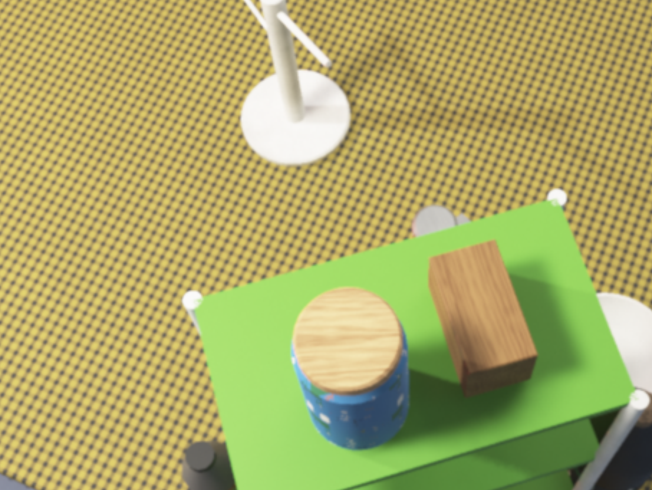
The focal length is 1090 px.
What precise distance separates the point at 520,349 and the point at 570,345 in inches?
2.91

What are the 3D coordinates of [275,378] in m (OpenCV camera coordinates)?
(-0.037, 0.097, 0.801)

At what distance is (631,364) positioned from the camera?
1.312 meters

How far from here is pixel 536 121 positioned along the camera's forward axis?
1.467m

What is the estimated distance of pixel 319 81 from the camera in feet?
4.931

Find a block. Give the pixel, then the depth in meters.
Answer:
(481, 318), 0.749 meters

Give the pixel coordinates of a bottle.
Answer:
(211, 477)

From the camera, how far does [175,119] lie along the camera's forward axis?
1.510 meters

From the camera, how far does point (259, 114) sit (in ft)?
4.881

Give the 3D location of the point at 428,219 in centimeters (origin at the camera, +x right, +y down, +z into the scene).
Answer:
(12.0, -3.0, 127.1)

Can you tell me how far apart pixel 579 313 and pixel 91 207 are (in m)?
0.832

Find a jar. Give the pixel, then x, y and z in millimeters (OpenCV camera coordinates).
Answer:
[352, 367], at (16, 73, 653)

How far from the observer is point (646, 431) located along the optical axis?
0.998 meters

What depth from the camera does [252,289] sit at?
0.832m

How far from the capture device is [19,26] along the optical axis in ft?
5.232
